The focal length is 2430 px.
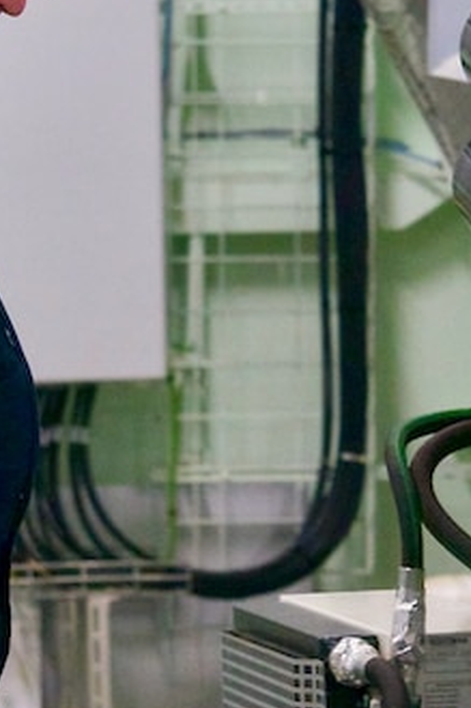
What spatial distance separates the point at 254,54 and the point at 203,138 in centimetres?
25

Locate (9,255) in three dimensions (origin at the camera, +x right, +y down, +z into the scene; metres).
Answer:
(-0.53, -0.23, 5.74)

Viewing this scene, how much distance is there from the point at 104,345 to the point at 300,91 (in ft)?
2.76

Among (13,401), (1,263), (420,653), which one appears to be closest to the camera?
(13,401)

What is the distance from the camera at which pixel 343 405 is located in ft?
19.7

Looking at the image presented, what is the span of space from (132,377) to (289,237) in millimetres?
606

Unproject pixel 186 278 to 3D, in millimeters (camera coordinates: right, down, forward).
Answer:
(-124, -188, 6072)

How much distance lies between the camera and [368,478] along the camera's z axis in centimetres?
607

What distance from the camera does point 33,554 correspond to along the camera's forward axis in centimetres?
589

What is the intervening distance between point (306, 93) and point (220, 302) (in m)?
0.56

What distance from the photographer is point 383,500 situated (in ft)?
20.1

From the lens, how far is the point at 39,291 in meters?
5.76

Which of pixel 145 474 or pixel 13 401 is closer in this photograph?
pixel 13 401

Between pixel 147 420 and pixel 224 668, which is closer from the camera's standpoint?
pixel 224 668

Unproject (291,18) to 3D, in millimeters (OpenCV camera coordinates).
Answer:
(139, -836, 6044)

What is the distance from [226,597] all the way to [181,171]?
1.06m

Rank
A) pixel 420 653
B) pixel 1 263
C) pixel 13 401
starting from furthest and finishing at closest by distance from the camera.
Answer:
1. pixel 1 263
2. pixel 420 653
3. pixel 13 401

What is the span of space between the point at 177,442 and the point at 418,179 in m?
0.90

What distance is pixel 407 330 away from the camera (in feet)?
20.4

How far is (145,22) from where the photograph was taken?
580 centimetres

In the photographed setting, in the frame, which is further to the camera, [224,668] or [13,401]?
[224,668]

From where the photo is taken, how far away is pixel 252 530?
20.0 feet

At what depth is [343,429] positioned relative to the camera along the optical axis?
19.7 ft
